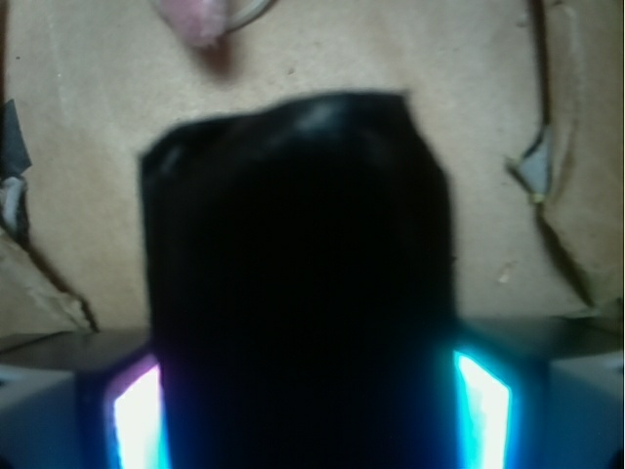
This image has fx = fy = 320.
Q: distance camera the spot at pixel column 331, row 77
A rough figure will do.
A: Looks like 5 centimeters.
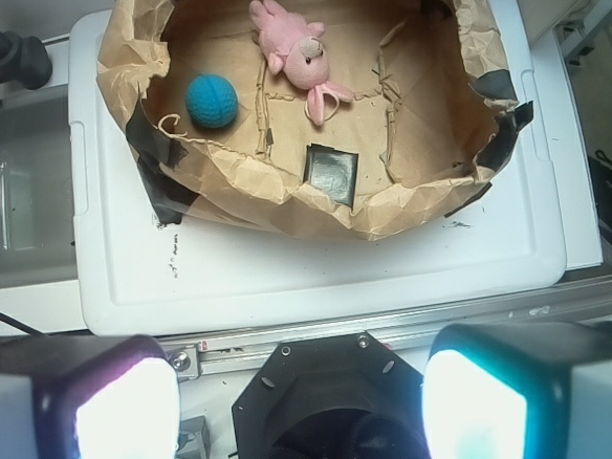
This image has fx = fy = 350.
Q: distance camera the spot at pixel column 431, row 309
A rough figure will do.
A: Looks like 28 centimeters.
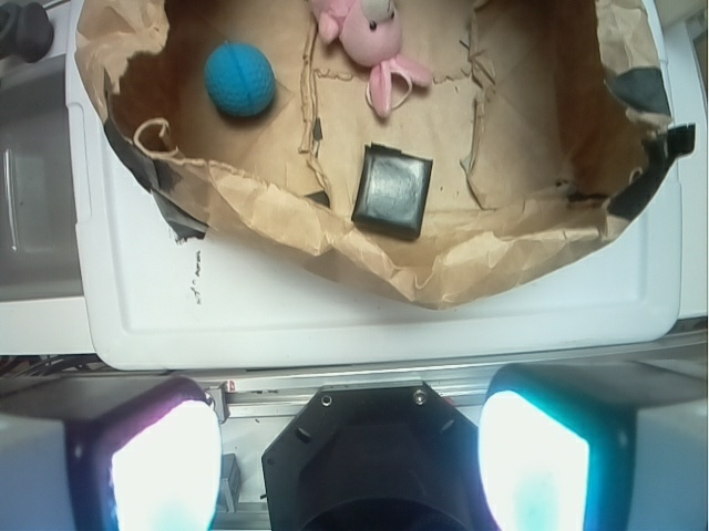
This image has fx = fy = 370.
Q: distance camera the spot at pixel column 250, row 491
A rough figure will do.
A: Looks like 28 centimeters.
